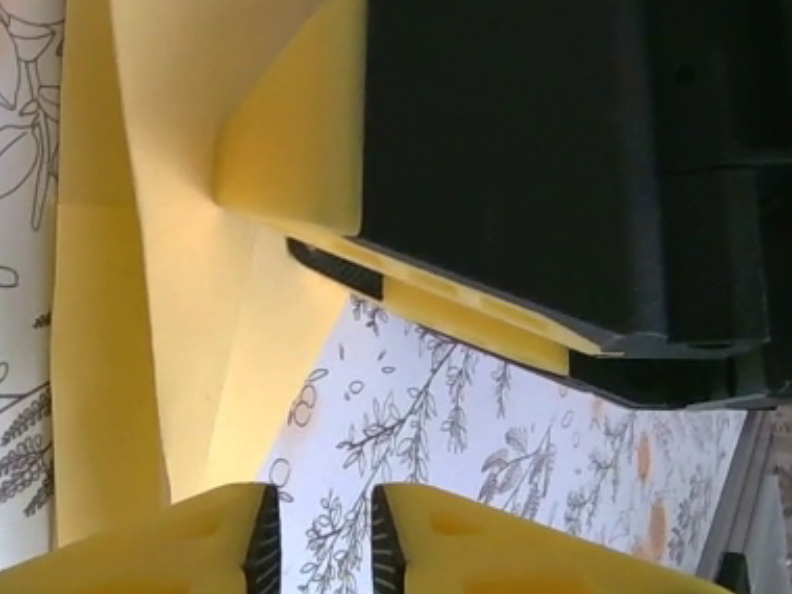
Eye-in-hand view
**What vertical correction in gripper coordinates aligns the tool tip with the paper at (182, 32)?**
up by 4.1cm

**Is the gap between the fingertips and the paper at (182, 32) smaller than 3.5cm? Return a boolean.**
false

